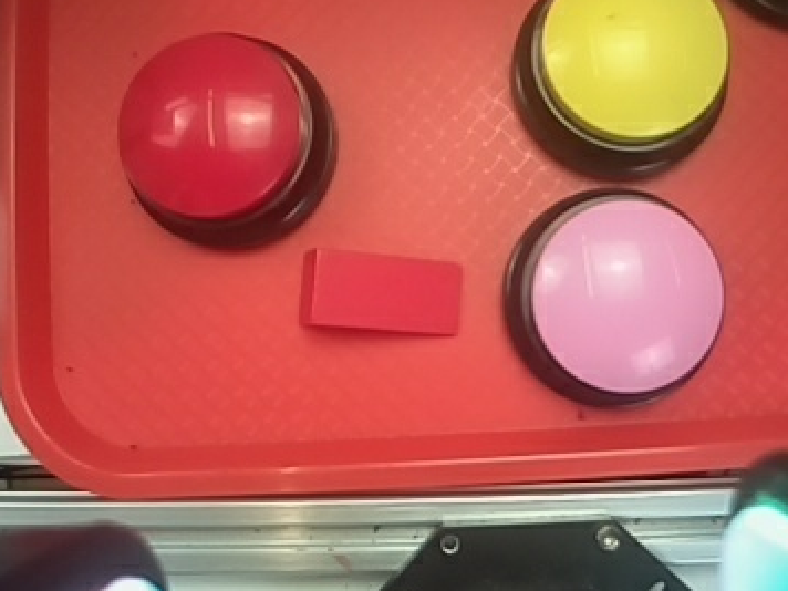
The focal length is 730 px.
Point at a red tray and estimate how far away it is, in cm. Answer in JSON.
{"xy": [49, 410], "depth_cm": 30.0}
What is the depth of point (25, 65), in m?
0.307
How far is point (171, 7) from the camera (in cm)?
31.8
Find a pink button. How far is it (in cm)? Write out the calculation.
Position in the image: (620, 293)
Endpoints: (626, 198), (626, 395)
Size in pixels = 395 − 198 = 197 px
Actual size ≈ 7.6 cm
Depth = focal length × actual size / size in pixels = 730 × 7.6 / 197 = 28.2 cm
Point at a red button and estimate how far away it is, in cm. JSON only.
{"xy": [222, 136], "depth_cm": 28.2}
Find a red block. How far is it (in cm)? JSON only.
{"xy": [379, 293], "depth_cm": 30.0}
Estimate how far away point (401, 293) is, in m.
0.301
